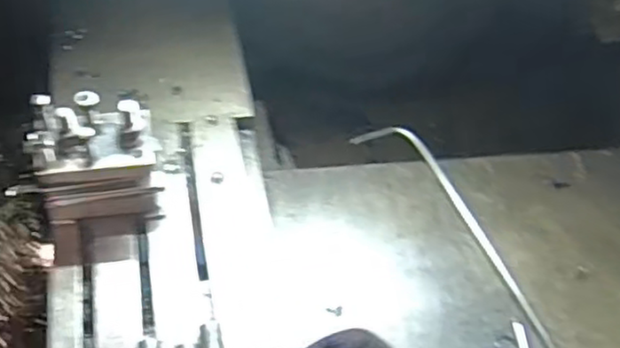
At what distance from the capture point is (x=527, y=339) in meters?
0.686

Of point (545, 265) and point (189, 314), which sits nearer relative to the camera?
point (189, 314)

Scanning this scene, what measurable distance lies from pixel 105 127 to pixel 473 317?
0.393 meters

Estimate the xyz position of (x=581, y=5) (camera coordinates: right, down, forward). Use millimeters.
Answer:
(341, -217, 1014)

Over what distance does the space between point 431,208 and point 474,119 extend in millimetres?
435

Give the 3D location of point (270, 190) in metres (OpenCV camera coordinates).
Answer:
(-0.045, 0.019, 0.747)

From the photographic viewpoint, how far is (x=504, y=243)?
0.758 meters

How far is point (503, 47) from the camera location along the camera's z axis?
1111 mm

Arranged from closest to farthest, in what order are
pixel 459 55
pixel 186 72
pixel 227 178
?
pixel 227 178
pixel 186 72
pixel 459 55

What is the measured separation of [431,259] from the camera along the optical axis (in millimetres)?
739

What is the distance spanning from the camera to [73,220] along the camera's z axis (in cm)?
58.1

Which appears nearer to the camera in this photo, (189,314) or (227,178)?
(189,314)

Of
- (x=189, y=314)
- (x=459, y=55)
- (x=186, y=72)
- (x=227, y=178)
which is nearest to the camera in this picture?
(x=189, y=314)

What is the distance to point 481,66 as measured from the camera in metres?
1.140

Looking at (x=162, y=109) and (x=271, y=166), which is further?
(x=271, y=166)

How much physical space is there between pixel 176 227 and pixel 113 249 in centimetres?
6.0

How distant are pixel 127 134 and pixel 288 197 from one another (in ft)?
0.760

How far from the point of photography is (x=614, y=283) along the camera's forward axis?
2.482 ft

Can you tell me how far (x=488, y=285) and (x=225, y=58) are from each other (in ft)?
1.169

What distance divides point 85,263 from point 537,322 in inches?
16.91

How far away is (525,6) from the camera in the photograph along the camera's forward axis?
1071 mm

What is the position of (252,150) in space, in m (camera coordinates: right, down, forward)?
(-0.060, -0.023, 0.696)

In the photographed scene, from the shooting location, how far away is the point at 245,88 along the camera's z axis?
28.48 inches
